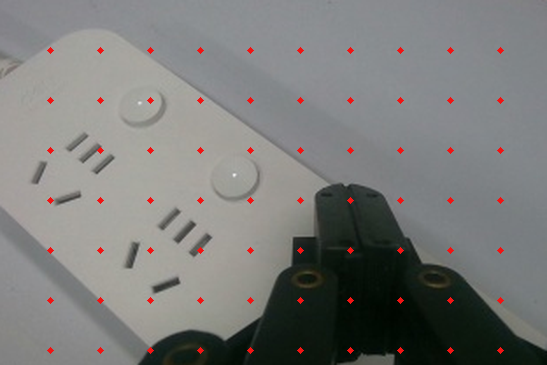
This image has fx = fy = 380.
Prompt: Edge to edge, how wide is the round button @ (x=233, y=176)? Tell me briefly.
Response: About 14 millimeters.

